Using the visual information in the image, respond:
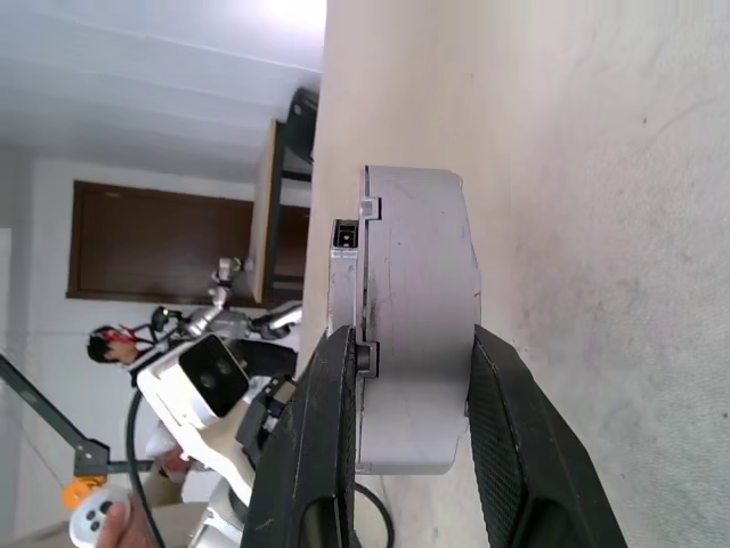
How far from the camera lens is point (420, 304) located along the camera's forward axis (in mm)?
95

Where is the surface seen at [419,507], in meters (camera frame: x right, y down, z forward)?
(0.039, 0.156, 0.296)

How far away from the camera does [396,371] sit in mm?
95

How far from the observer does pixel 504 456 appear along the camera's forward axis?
0.235ft

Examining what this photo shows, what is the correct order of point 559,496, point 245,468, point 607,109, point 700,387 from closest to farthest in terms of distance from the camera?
1. point 559,496
2. point 700,387
3. point 607,109
4. point 245,468

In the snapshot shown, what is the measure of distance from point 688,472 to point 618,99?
12.2 centimetres

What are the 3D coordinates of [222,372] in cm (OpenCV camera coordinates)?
(-7.4, 5.4, 24.2)

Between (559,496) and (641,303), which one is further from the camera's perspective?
(641,303)

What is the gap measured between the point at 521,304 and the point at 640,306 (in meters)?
0.061

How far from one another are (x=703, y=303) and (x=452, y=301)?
0.267 ft

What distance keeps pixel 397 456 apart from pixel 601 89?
0.152m

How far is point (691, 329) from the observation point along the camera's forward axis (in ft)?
0.413

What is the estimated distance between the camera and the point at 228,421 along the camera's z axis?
235mm

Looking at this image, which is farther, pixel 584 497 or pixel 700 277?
pixel 700 277

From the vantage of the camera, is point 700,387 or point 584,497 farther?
point 700,387

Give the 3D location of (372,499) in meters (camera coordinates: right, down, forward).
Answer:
(0.010, 0.182, 0.357)

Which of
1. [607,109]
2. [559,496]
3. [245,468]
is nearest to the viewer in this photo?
[559,496]

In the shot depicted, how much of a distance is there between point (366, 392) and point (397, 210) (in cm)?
4.1

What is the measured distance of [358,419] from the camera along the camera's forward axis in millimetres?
97

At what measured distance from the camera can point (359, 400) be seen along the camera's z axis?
0.312ft

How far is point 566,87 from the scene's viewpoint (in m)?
0.186

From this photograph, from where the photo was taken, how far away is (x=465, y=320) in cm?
9.3

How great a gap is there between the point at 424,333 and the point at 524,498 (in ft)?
0.123
